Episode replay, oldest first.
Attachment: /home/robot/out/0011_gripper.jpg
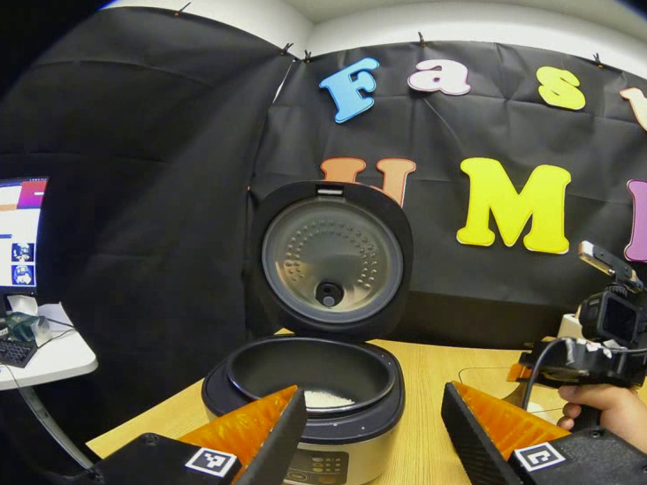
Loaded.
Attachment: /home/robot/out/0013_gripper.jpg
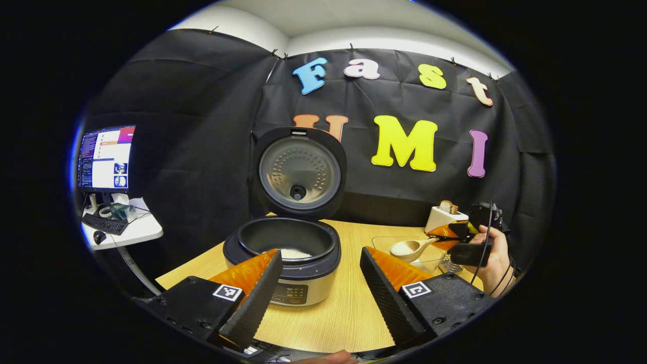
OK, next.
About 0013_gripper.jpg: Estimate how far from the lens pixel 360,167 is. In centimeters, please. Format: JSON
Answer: {"result_cm": 76.0}
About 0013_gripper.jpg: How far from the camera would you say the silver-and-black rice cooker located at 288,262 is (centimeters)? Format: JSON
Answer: {"result_cm": 20.0}
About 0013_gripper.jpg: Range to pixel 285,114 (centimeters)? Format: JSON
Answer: {"result_cm": 84.4}
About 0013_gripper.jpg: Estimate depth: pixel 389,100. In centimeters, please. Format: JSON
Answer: {"result_cm": 68.3}
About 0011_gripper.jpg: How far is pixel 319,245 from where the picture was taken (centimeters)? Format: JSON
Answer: {"result_cm": 35.5}
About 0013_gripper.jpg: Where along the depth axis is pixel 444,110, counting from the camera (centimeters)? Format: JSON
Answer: {"result_cm": 57.9}
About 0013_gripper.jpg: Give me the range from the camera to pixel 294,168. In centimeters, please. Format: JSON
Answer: {"result_cm": 34.8}
